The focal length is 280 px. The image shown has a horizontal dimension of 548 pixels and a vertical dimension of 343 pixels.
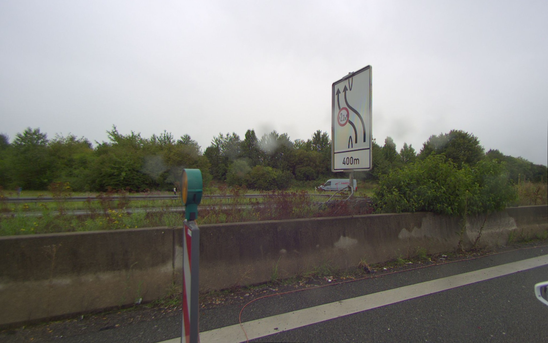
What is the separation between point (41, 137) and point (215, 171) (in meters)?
33.3

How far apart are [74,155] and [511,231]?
3873 cm

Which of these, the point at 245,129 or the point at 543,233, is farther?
the point at 245,129

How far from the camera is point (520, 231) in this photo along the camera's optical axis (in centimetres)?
695

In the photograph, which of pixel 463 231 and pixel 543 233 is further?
pixel 543 233

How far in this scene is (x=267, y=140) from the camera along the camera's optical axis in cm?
6300

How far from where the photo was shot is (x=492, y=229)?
654 centimetres

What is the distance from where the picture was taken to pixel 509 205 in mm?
7003

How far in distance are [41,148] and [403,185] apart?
40.6 metres

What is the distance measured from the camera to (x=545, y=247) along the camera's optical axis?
613 centimetres

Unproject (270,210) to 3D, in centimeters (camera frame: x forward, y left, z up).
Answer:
(464, 9, -59)

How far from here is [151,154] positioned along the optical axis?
32.7m

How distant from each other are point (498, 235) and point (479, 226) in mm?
543

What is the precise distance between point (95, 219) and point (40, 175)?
39.0 m

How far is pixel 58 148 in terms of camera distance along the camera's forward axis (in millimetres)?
35831

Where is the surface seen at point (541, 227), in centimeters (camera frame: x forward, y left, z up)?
(718, -677, -133)

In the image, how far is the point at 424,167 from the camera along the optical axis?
19.9 feet

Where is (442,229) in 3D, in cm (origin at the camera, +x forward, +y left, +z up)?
(578, -343, -110)

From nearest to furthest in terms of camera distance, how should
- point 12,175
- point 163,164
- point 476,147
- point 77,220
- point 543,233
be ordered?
point 77,220
point 543,233
point 163,164
point 12,175
point 476,147

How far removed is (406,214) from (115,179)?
103 feet

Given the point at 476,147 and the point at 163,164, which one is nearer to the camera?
the point at 163,164

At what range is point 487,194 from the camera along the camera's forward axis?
20.0 feet

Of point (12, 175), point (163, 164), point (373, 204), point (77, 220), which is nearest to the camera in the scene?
point (77, 220)
